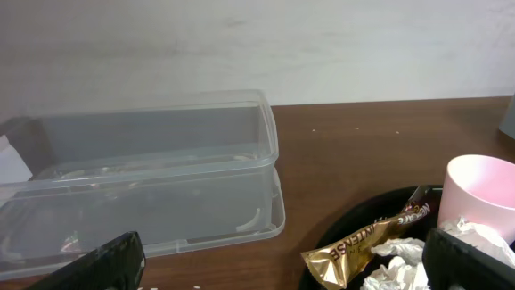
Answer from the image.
With pixel columns counted from the left edge, is the centre column minus the white tissue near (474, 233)'s column positive or negative?
=> negative
If the photo were cut along a vertical line running between the pink cup and the gold foil wrapper, which piece would hold the pink cup, the right or left one?
=> right
If you crop this photo from the bottom edge upward, is the gold foil wrapper the last of the two to be cut away, compared with the pink cup?
=> no
Going to the gold foil wrapper and then back again, does the gripper move leftward first, in the camera's view?
=> no
Dragging the white tissue to the left in the image: toward the centre or away from the centre?
=> toward the centre
